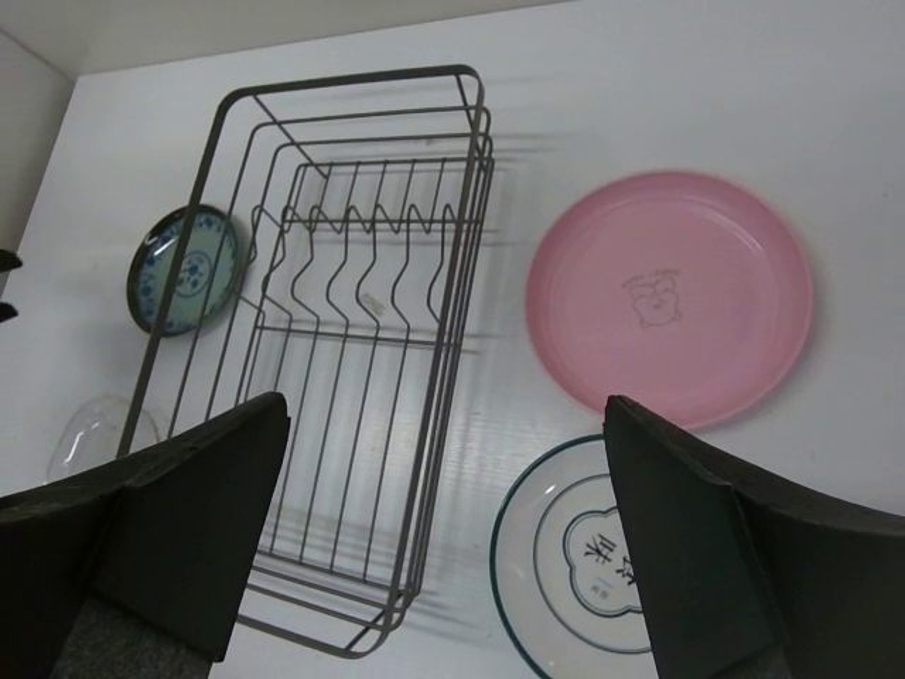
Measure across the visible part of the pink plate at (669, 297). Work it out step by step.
Physical span: about 20.0 cm
Edges: (528, 273), (809, 319)
Apparent span = sqrt((809 - 528)^2 + (319 - 273)^2) = 285 px
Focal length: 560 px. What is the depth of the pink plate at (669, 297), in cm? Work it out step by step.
Distance from the camera = focal length * physical span / apparent span = 560 * 20.0 / 285 = 39.3 cm
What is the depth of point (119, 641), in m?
0.078
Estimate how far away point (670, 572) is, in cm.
10.0
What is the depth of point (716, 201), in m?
0.418
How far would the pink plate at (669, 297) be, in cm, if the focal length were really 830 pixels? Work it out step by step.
Distance from the camera = focal length * physical span / apparent span = 830 * 20.0 / 285 = 58.2 cm
